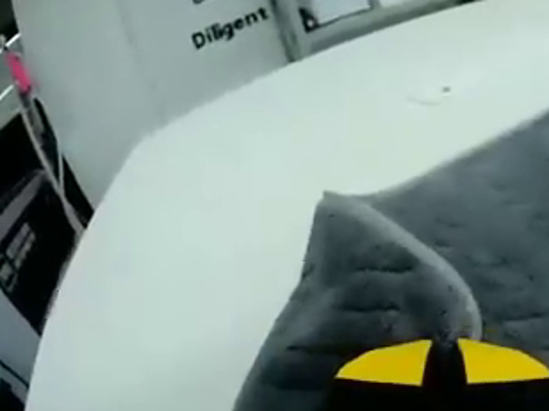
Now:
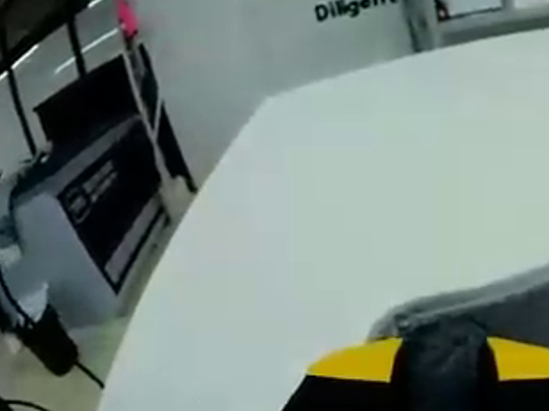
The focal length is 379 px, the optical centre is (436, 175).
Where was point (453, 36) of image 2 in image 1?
[323, 42]
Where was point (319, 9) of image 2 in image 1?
[196, 37]
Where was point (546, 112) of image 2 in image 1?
[329, 119]
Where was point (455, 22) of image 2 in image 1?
[324, 29]
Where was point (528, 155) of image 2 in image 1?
[294, 162]
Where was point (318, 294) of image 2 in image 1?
[140, 291]
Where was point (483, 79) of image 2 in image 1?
[300, 93]
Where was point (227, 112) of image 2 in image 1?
[123, 154]
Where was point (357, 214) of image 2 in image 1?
[171, 231]
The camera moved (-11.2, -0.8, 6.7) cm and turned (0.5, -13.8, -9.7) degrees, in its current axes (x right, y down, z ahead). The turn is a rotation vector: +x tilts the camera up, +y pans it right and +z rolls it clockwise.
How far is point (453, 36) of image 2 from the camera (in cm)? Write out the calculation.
Same point in image 1: (323, 42)
Lens distortion: too large to triangulate
Estimated depth ≈ 234.6 cm
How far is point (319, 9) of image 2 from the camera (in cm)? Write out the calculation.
Same point in image 1: (196, 37)
Lens distortion: too large to triangulate
Estimated depth ≈ 213.0 cm
